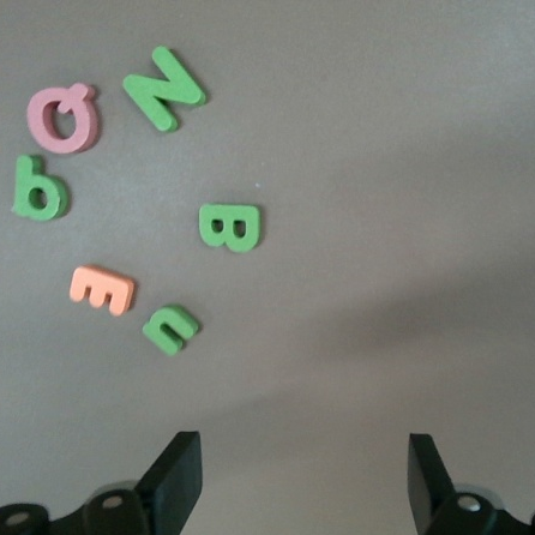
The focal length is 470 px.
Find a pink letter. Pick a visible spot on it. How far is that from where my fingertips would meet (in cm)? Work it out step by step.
Where the fingertips would meet: at (303, 468), depth ≈ 16.4 cm
Pink letter: at (73, 98), depth ≈ 23.4 cm
Ahead = object depth - fingertip depth = 23.4 - 16.4 = 7.0 cm
Right of the fingertips ≈ -12.1 cm
Down from the fingertips ≈ -16.1 cm
Total distance = √(ahead² + right² + down²) = √(7.0² + (-12.1)² + (-16.1)²) = 21.3 cm
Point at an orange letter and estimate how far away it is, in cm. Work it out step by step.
Position in the image: (95, 282)
Opposite edges: (73, 279), (130, 299)
Apparent size = √((130 - 73)² + (299 - 279)²) = 60 px
Real size ≈ 3.4 cm
Depth = focal length × real size / apparent size = 470 × 3.4 / 60 = 26.6 cm
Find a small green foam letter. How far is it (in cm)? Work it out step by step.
Position in the image: (149, 92)
Opposite edges: (142, 109), (186, 71)
Apparent size = √((186 - 142)² + (109 - 71)²) = 58 px
Real size ≈ 3.0 cm
Depth = focal length × real size / apparent size = 470 × 3.0 / 58 = 24.3 cm
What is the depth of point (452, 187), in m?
0.249
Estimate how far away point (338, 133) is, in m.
0.243
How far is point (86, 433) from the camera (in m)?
0.290
